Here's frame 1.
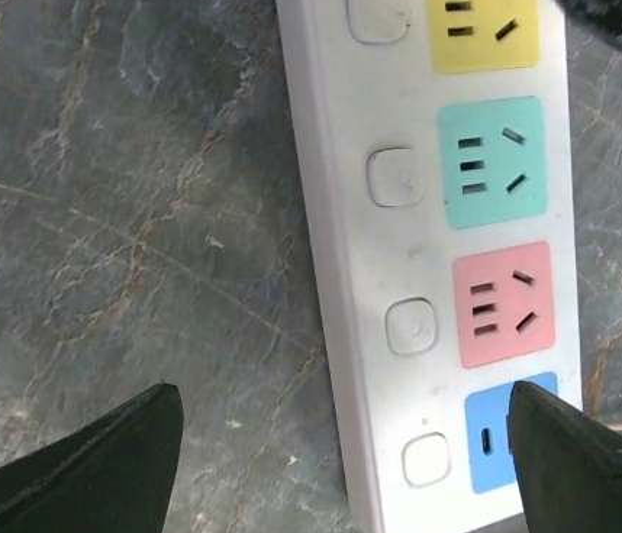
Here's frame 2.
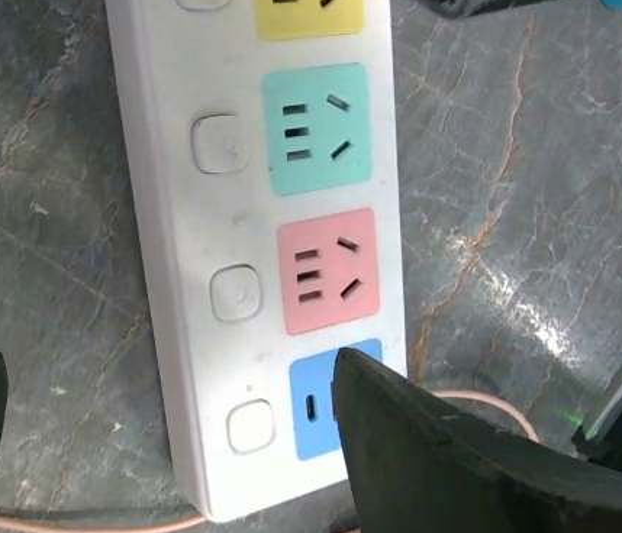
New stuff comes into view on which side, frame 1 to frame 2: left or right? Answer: right
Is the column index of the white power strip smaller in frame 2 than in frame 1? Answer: yes
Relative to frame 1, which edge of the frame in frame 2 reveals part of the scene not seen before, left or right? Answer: right
